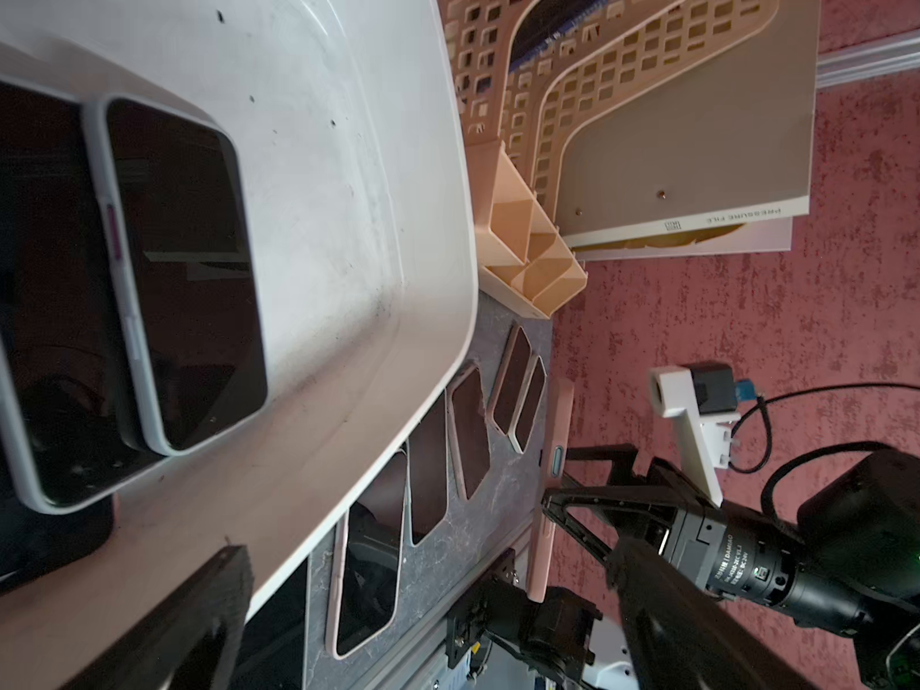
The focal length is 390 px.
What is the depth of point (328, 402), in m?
0.27
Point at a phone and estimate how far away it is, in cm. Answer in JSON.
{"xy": [163, 159], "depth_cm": 17.4}
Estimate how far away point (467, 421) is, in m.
0.47
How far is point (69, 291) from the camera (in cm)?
15.0
